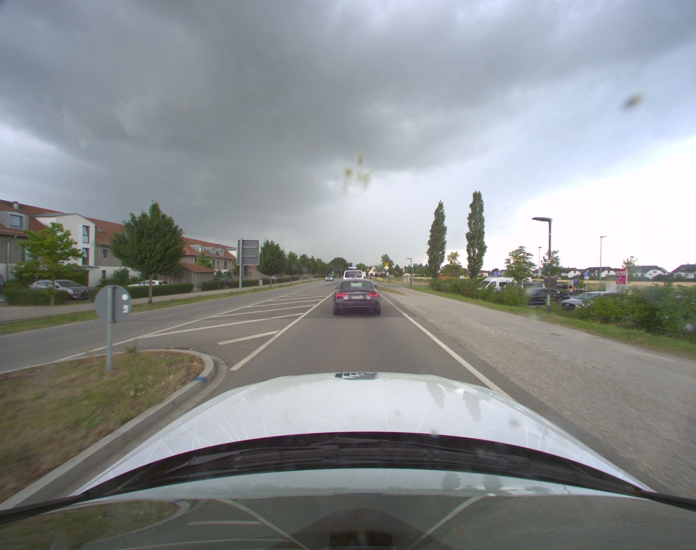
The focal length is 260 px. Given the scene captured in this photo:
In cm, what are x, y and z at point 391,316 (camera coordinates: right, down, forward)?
(136, 152, 929)

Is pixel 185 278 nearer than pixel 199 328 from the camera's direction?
No

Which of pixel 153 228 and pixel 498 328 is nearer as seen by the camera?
pixel 498 328

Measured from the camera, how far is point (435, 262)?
4769 cm

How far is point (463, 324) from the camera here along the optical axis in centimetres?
857

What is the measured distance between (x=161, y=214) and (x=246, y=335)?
1679cm

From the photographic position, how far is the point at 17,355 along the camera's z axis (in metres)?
5.21

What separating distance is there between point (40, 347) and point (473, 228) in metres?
51.8

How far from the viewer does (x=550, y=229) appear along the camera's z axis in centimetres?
1068

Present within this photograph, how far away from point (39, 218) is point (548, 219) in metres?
49.3

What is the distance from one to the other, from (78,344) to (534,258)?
24.5m

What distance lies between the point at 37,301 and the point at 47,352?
22003mm

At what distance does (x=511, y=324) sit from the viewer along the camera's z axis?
349 inches

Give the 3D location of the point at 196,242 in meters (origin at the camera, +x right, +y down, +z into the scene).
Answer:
(-38.06, -7.33, 63.45)

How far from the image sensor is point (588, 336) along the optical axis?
7.33 metres

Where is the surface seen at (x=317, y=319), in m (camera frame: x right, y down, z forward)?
(-1.21, 1.56, 9.00)

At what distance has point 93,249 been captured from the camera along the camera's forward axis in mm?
34943

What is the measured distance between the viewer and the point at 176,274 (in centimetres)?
3205

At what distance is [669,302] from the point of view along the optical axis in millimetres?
8781

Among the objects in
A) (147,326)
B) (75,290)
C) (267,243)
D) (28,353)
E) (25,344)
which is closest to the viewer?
(28,353)

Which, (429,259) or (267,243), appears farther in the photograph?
(429,259)

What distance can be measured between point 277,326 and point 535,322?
891 cm

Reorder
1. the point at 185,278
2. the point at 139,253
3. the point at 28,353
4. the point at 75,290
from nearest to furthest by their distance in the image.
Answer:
the point at 28,353 → the point at 139,253 → the point at 75,290 → the point at 185,278
